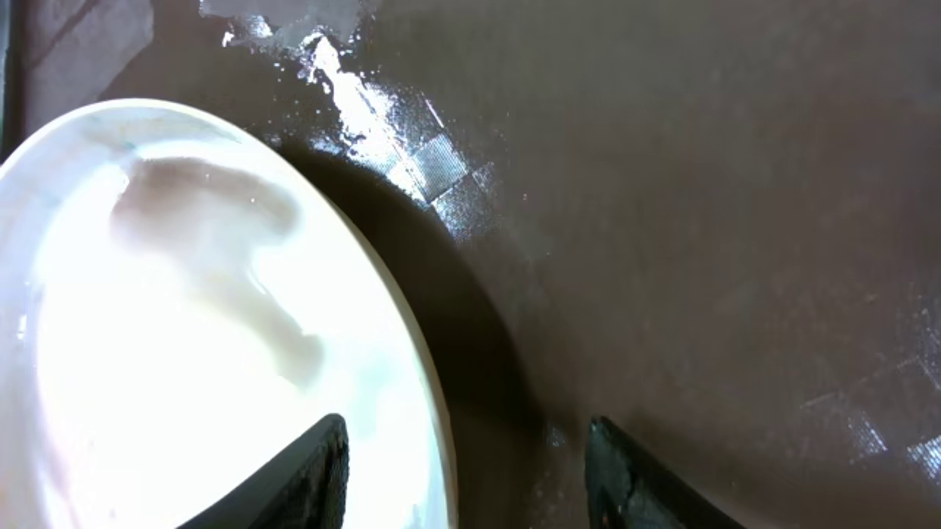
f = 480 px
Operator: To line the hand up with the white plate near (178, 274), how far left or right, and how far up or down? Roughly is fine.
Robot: Left: 8 centimetres, then up: 1 centimetre.
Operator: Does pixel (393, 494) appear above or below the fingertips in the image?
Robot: Pixel (393, 494) appears below the fingertips in the image.
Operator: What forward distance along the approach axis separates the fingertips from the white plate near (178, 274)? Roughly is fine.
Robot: Around 5 centimetres.
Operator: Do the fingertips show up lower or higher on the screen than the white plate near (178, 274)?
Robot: The fingertips are lower in the image.
